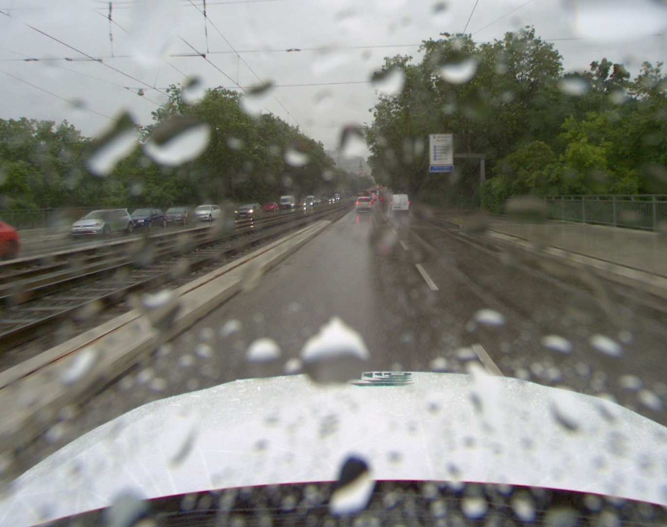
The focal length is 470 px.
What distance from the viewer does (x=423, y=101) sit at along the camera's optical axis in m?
40.0

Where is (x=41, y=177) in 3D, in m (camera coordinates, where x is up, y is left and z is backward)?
(12.56, 41.52, -69.70)

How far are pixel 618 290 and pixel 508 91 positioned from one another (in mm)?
33822

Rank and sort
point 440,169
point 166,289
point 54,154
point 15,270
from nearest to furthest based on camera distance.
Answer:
point 166,289, point 15,270, point 440,169, point 54,154

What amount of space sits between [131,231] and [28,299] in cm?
2334

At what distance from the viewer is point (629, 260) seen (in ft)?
29.0

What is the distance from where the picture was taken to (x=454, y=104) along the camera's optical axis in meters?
38.8

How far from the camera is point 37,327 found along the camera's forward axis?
562 centimetres

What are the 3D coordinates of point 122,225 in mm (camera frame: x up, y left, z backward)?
(2342, 12124, -28348)

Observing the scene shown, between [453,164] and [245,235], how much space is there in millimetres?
23035

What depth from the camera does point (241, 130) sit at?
55.0 metres

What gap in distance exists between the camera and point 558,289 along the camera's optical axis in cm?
741

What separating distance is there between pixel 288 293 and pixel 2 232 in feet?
37.2

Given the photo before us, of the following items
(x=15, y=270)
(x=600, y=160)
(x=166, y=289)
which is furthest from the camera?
(x=600, y=160)

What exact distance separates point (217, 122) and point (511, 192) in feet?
123

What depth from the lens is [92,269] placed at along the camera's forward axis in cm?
1029

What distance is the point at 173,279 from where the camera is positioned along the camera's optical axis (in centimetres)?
885

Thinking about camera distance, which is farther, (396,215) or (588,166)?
(396,215)

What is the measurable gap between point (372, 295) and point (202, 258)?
6307mm

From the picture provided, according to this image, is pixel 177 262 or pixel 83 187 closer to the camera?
pixel 177 262

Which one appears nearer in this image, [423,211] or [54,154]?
[423,211]

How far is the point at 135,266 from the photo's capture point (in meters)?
10.6

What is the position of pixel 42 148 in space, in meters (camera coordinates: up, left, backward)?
(17.33, 43.38, -72.31)
